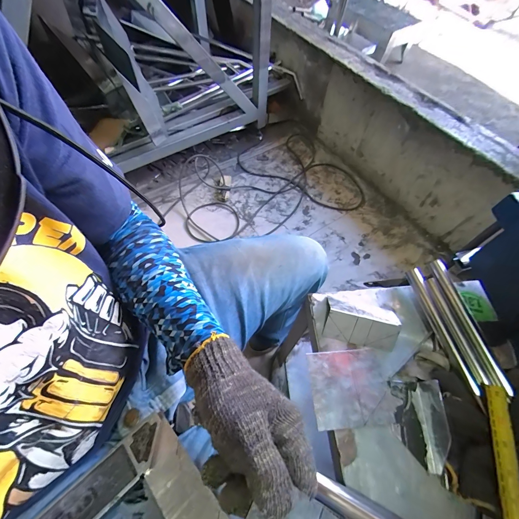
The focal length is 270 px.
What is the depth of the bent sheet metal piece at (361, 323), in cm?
39.2
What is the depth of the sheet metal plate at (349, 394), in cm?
36.2
